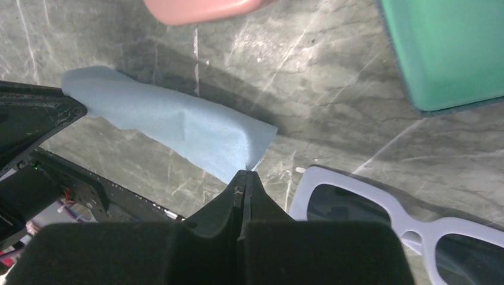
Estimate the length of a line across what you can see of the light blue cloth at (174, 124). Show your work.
Actual size: about 13.0 cm
Opposite edges: (61, 78), (260, 159)
Size in pixels = sqrt((260 - 61)^2 + (159 - 78)^2) = 215 px
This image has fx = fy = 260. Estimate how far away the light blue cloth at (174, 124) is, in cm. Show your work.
Distance = focal length * actual size / size in pixels = 260 * 13.0 / 215 = 15.7 cm
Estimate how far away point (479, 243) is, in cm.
14.5
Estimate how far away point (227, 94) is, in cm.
17.4
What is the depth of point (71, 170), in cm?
34.7
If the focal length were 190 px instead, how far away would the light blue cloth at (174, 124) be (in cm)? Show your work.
Distance = focal length * actual size / size in pixels = 190 * 13.0 / 215 = 11.5 cm
